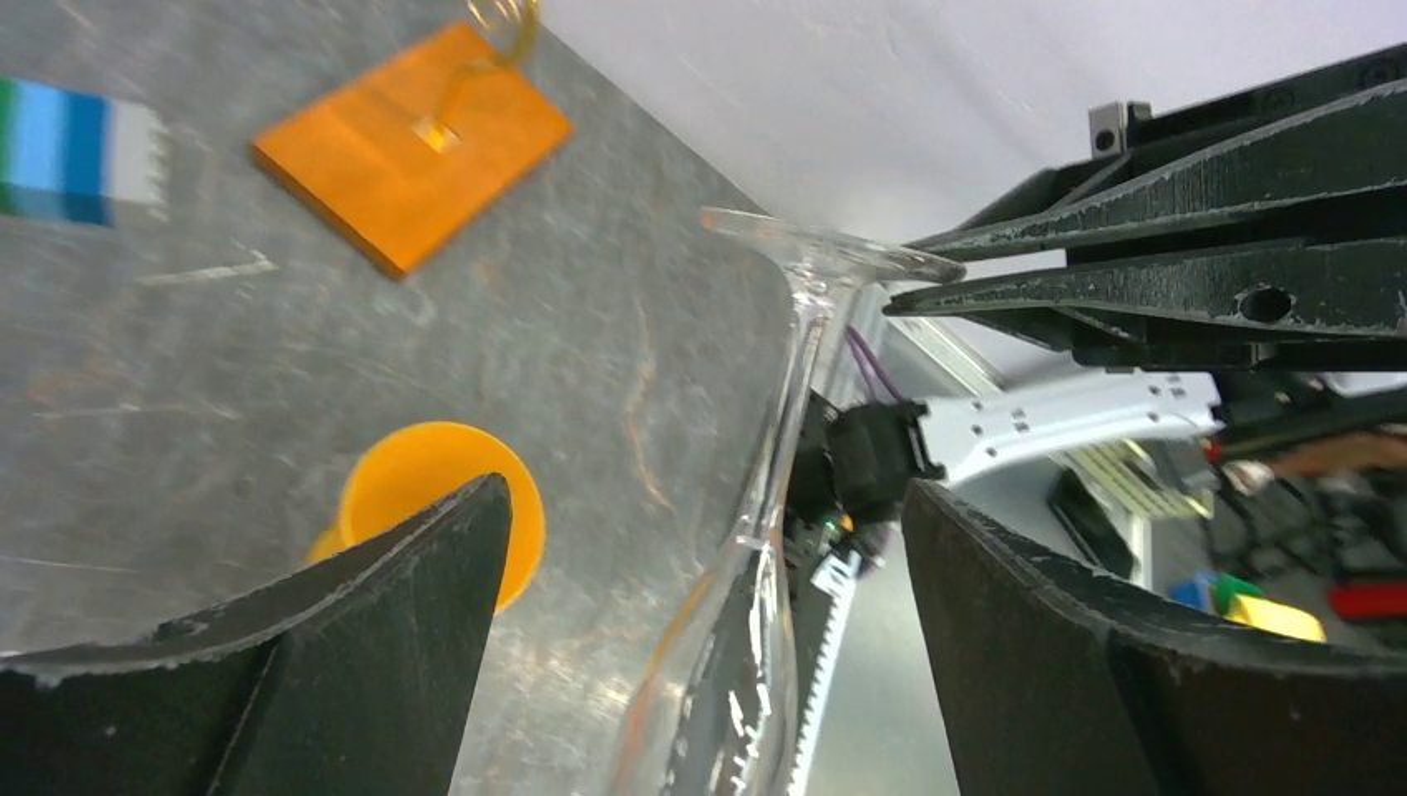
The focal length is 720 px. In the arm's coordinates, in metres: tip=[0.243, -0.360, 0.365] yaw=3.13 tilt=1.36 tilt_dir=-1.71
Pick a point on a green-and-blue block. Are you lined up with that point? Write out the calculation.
Green-and-blue block: at (80, 140)
Going straight down, the gripper lands at: (407, 651)
Error right in the image ≈ -0.219 m
Error up in the image ≈ 0.246 m
Image right, in the arm's axes = (cos(yaw), sin(yaw)) = (cos(3.13), sin(3.13)) = (-1.000, 0.012)
Image up, in the arm's axes = (-sin(yaw), cos(yaw)) = (-0.012, -1.000)
Move = error right · image right + error up · image up = -0.219 · (-1.000, 0.012) + 0.246 · (-0.012, -1.000) = (0.216, -0.249) m
New position = tip + move = (0.243, -0.360) + (0.216, -0.249) = (0.459, -0.609) m
Distance to move = √(0.216² + (-0.249)²) = 0.330 m
Lined up (within 0.02 m)? 0.330 ≥ 0.02, so no
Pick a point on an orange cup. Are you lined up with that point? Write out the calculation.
Orange cup: at (432, 456)
Going straight down, the gripper lands at: (407, 651)
Error right in the image ≈ -0.028 m, after correcting for the viewing angle (in raw pixels, the point is right of the landing spot)
Error up in the image ≈ 0.066 m
Image right, in the arm's axes = (cos(yaw), sin(yaw)) = (cos(3.13), sin(3.13)) = (-1.000, 0.012)
Image up, in the arm's axes = (-sin(yaw), cos(yaw)) = (-0.012, -1.000)
Move = error right · image right + error up · image up = -0.028 · (-1.000, 0.012) + 0.066 · (-0.012, -1.000) = (0.027, -0.066) m
New position = tip + move = (0.243, -0.360) + (0.027, -0.066) = (0.270, -0.426) m
Distance to move = √(0.027² + (-0.066)²) = 0.071 m
Lined up (within 0.02 m)? 0.071 ≥ 0.02, so no
